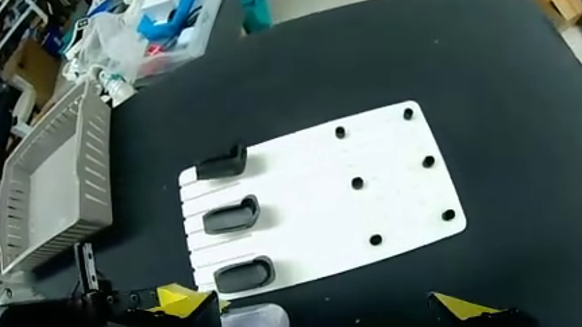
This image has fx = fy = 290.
> How wide must the gripper open to fit around the white board at (319, 223)?
15.9 centimetres
> Distance of the white board at (319, 223) from the lens?
28.9 centimetres
